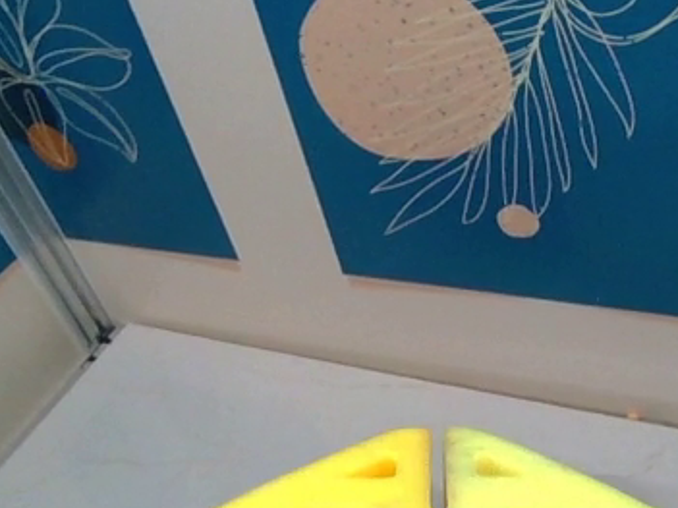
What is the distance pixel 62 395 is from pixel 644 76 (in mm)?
790

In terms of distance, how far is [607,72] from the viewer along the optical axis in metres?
0.488

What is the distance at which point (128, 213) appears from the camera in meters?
0.848

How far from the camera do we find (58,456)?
0.852 m

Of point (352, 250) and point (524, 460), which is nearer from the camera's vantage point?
point (524, 460)

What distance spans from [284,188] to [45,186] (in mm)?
325

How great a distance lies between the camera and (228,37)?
61.8cm

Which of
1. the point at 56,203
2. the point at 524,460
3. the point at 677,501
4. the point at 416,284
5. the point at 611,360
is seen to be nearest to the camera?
the point at 524,460

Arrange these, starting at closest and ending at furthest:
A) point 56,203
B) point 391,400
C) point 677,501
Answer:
point 677,501 < point 391,400 < point 56,203

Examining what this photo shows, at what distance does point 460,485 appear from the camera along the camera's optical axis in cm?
7.7

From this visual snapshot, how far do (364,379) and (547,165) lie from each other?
1.146ft

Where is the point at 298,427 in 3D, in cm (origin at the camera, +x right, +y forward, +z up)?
(-3.9, 79.2, -17.5)

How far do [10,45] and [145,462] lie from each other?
0.431m

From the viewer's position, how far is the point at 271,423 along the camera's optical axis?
2.646ft

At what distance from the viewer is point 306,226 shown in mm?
735

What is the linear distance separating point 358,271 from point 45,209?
39.7 cm

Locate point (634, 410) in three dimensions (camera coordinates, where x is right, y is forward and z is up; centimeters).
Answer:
(27.9, 70.1, -14.8)

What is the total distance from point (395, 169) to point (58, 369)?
1.897ft

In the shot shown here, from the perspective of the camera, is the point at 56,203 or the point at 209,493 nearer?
the point at 209,493

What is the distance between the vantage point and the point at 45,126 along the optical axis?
2.653 ft

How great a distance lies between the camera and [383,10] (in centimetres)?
53.5

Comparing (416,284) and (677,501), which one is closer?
(677,501)

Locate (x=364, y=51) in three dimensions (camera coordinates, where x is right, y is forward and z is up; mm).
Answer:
(19, 566, 153)
